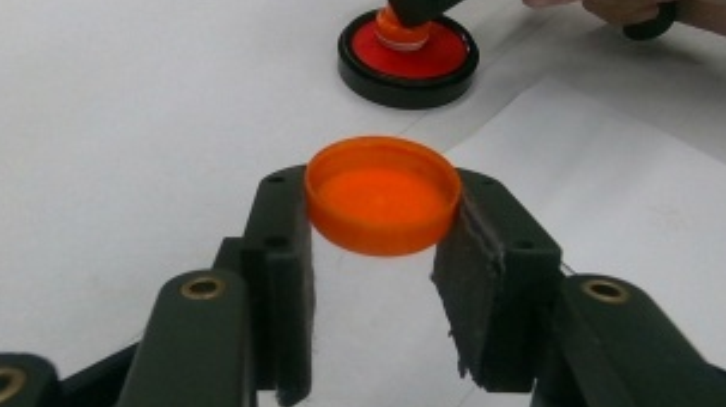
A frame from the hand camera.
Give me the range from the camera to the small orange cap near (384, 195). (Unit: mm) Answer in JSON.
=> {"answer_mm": 112}
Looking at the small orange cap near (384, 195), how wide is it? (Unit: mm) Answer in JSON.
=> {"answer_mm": 31}
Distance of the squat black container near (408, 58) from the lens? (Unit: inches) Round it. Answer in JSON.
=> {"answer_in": 10}
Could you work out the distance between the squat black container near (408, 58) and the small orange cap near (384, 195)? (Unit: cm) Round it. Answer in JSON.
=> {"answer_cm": 16}
